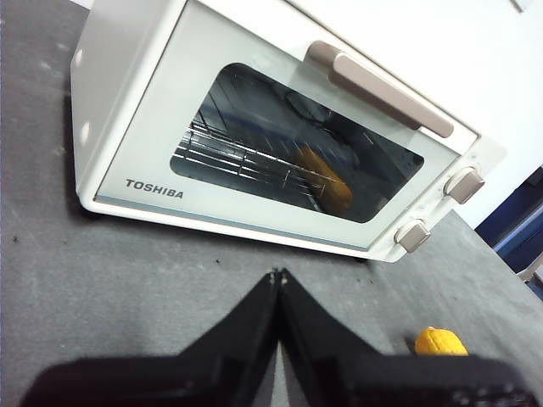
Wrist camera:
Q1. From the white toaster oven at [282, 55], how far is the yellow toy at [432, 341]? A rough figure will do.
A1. 309 mm or so.

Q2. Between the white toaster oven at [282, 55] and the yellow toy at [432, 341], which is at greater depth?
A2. The yellow toy, I'd say.

